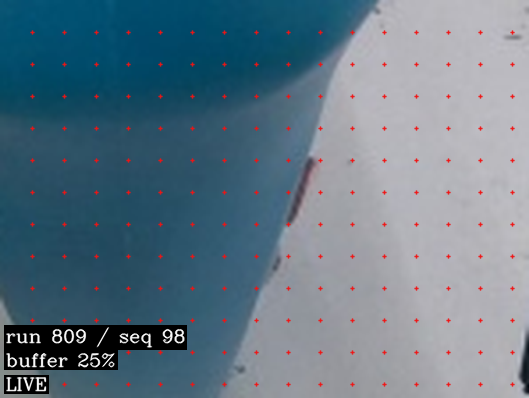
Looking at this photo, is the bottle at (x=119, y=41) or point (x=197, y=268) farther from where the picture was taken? point (x=197, y=268)
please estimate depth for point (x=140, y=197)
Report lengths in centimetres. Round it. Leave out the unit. 7
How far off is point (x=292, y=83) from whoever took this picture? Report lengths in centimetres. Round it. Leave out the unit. 6
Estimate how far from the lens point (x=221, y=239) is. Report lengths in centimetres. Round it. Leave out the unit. 8
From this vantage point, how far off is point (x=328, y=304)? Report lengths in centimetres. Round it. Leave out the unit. 21
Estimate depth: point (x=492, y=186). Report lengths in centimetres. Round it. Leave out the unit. 23
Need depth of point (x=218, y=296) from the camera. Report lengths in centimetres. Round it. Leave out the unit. 10
